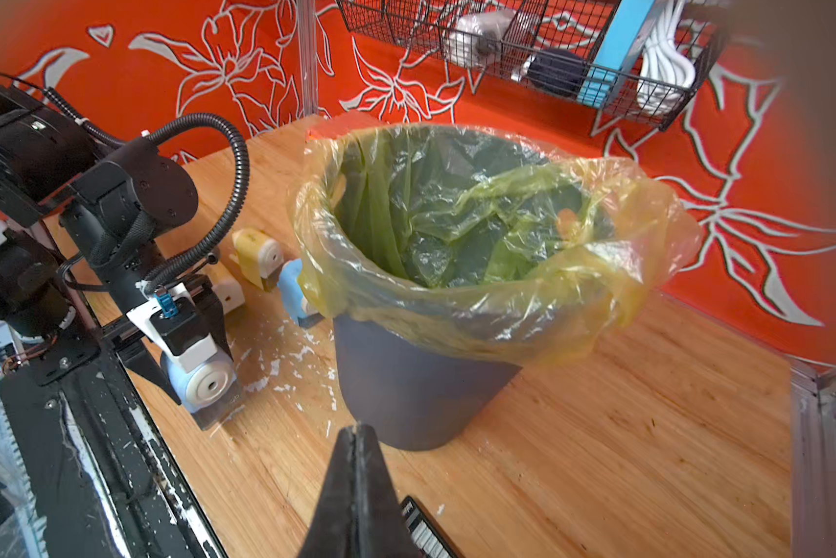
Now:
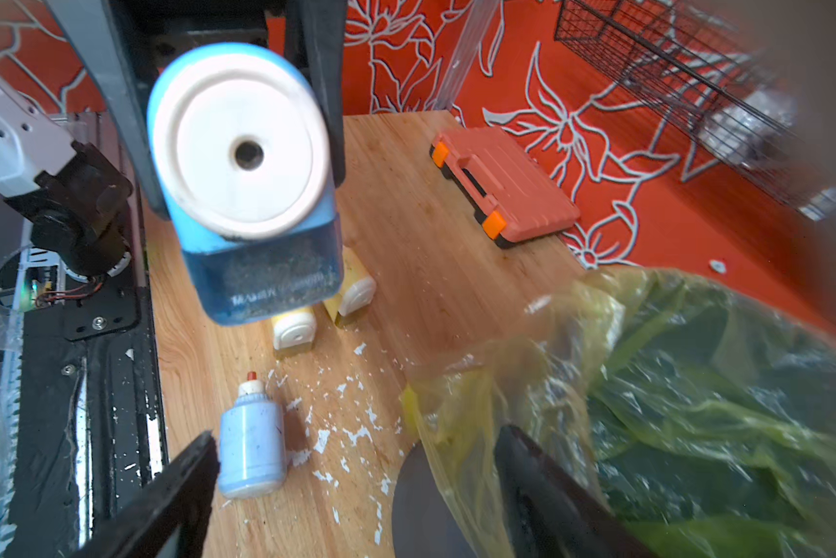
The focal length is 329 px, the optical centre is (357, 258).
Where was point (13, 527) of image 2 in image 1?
[44, 519]
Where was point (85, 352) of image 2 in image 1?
[61, 388]
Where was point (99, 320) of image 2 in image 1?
[64, 360]
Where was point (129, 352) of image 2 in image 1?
[99, 375]
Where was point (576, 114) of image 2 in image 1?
[397, 77]
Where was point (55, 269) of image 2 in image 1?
[10, 346]
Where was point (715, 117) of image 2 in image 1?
[449, 43]
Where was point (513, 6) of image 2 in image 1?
[326, 18]
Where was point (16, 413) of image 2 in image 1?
[16, 450]
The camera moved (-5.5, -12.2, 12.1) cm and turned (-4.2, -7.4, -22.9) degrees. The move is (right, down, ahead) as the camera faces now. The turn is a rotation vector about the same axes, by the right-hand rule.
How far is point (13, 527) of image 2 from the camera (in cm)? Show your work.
Match in image 1: (44, 519)
Lens distortion: small, but non-square pixels can throw off triangulation
Depth: about 27.4 cm
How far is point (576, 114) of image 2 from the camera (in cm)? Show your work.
Match in image 1: (397, 77)
Lens distortion: small, but non-square pixels can throw off triangulation
Depth: about 62.6 cm
